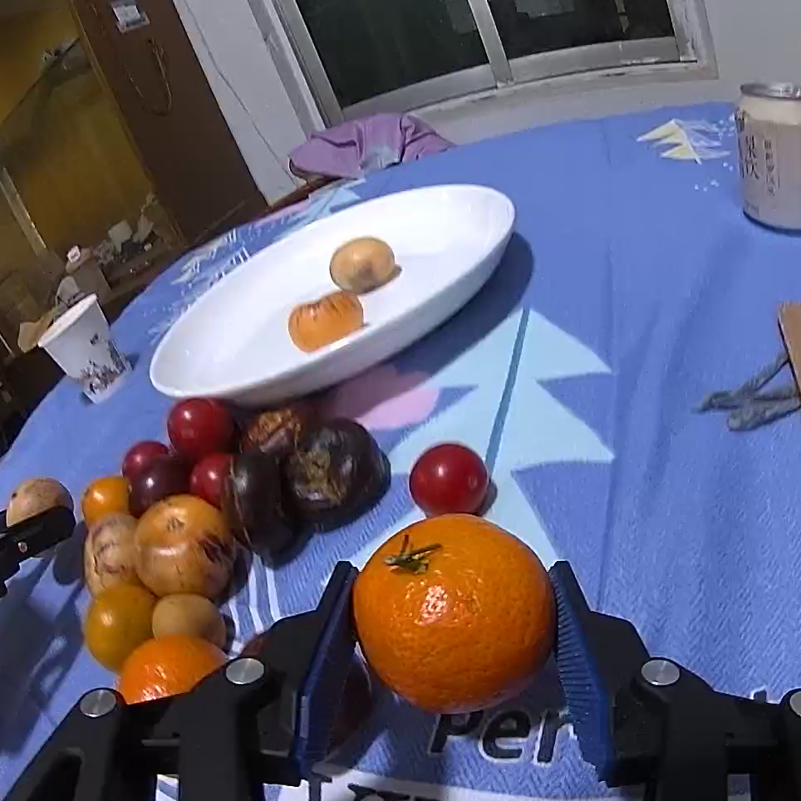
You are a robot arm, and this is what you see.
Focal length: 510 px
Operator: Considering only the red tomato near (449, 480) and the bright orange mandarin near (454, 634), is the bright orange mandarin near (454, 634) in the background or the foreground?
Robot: the foreground
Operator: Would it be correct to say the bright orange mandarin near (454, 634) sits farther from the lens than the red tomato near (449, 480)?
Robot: no
